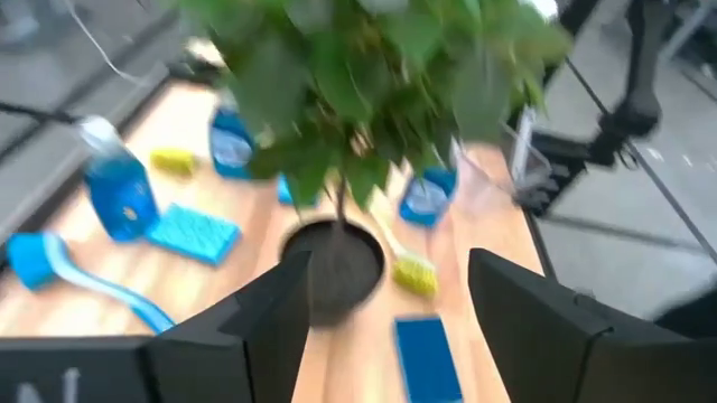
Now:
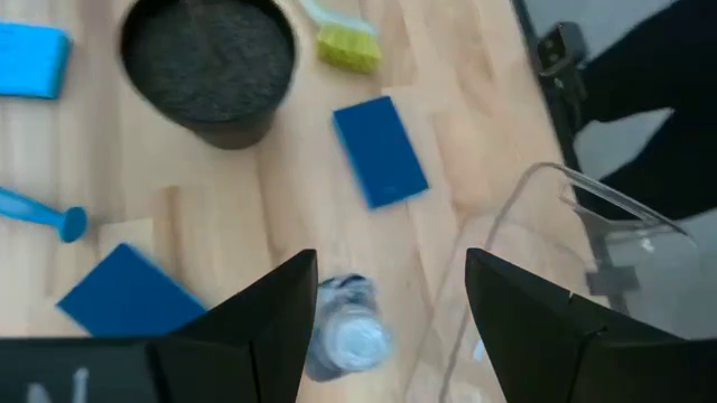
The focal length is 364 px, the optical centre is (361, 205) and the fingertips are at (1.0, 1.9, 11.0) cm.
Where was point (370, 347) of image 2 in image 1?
out of view
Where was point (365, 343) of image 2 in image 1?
out of view
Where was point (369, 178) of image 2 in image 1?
[413, 380]
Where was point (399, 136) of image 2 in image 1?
[443, 351]
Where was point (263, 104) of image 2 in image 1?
[350, 300]
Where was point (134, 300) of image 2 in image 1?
out of view
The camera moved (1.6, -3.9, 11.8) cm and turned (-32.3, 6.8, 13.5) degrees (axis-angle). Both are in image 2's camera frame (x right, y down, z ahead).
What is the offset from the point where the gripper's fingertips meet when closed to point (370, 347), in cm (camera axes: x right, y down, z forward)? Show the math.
Same point in image 1: out of view, so can't triangulate
Depth ≈ 16.3 cm
Right of the camera = (x - centre x) * depth / focal length = (370 - 361) * 16.3 / 364 = 0.4 cm
Down from the camera = (y - centre y) * depth / focal length = (347 - 205) * 16.3 / 364 = 6.4 cm
From the fingertips = (right, down, depth) - fingertips = (0.4, 6.4, 16.3) - (1.0, 1.9, 11.0) = (-0.6, 4.5, 5.3) cm
Between the fingers? no
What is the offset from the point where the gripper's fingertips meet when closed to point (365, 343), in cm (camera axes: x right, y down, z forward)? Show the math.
Same point in image 1: out of view, so can't triangulate
Depth ≈ 16.3 cm
Right of the camera = (x - centre x) * depth / focal length = (365 - 361) * 16.3 / 364 = 0.2 cm
Down from the camera = (y - centre y) * depth / focal length = (343 - 205) * 16.3 / 364 = 6.2 cm
From the fingertips = (right, down, depth) - fingertips = (0.2, 6.2, 16.3) - (1.0, 1.9, 11.0) = (-0.8, 4.3, 5.3) cm
Between the fingers? no
